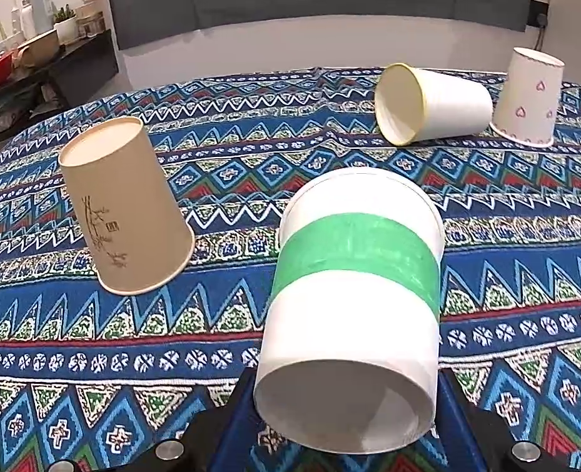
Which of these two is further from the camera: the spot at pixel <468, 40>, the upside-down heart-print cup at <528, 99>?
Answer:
the spot at pixel <468, 40>
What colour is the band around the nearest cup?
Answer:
The band is green.
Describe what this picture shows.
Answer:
Four cups, some upside down and some lying on their sides, are on a blue patterned cloth, with a gripper around the nearest one.
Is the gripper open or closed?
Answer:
The gripper is open, with its fingers apart on either side of a cup.
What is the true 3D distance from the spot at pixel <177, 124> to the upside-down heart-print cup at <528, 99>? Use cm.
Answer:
36.2 cm
